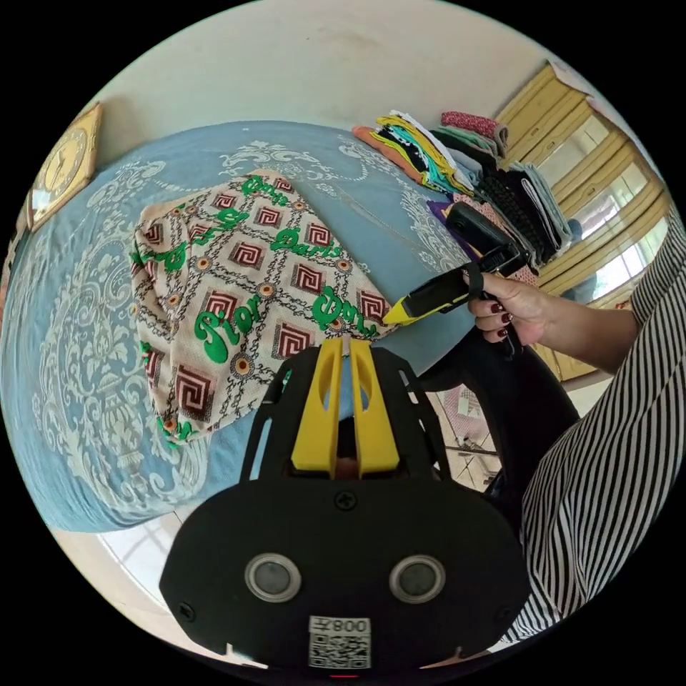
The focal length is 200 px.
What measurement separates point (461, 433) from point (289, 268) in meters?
1.29

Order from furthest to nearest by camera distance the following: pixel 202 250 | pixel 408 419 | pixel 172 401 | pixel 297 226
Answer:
pixel 297 226
pixel 202 250
pixel 172 401
pixel 408 419

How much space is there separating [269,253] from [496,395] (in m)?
0.51

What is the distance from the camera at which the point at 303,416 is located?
7.6 cm

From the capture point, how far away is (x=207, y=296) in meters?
0.19

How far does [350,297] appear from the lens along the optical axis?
0.27 meters

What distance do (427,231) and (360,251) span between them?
261 mm

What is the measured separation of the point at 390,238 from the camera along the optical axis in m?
0.37

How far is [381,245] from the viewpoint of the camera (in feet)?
1.14

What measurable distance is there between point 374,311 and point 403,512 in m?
0.25

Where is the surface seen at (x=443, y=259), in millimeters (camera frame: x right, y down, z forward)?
(233, -212, 413)

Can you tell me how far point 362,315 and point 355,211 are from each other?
25.9 centimetres

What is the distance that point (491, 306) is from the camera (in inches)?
7.14

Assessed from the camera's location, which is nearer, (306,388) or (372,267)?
(306,388)

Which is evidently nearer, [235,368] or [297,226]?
[235,368]

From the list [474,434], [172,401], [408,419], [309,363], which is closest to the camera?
[408,419]

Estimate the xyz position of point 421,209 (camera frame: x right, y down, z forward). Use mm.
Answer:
(228, -408, 482)

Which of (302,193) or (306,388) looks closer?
(306,388)

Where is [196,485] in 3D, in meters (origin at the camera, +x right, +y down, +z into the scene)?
(-0.151, 0.139, 0.142)

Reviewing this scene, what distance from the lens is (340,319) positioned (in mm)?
248

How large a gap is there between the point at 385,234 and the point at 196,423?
429mm

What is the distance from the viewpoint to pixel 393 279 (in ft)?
1.07

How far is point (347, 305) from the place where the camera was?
0.850 feet
